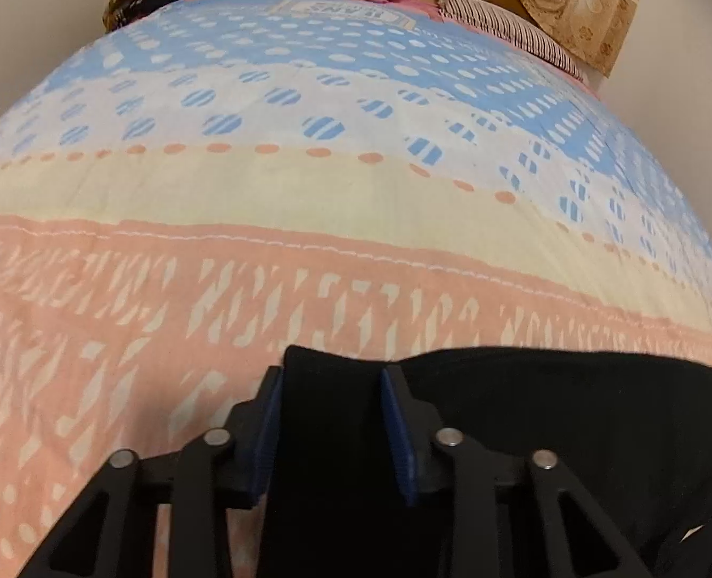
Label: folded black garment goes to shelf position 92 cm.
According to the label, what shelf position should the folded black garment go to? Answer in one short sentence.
It should go to the 92 cm shelf position.
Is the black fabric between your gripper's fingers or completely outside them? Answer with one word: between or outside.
Between
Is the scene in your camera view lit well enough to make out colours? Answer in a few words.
Yes, colours are clear.
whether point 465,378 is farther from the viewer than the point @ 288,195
no
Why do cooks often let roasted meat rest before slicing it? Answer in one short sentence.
Resting helps the meat keep its juices when it is cut.
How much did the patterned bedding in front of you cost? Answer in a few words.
Can't tell from the photo.
